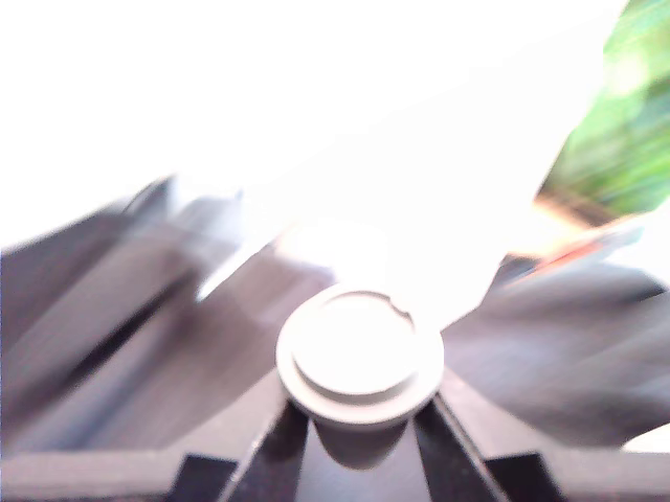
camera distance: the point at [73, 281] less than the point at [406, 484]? No
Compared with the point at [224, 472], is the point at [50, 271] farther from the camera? Yes
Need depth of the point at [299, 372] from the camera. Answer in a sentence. From the viewpoint of this photo, the point at [299, 372] is 9.0 cm away.
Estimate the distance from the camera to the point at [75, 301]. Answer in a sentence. The point at [75, 301] appears at a camera distance of 25.1 cm.
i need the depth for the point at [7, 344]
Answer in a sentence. The point at [7, 344] sits 23.8 cm from the camera.
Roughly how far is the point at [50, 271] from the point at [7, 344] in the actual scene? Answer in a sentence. A straight line from the point at [50, 271] to the point at [7, 344] would be 4.4 cm long.
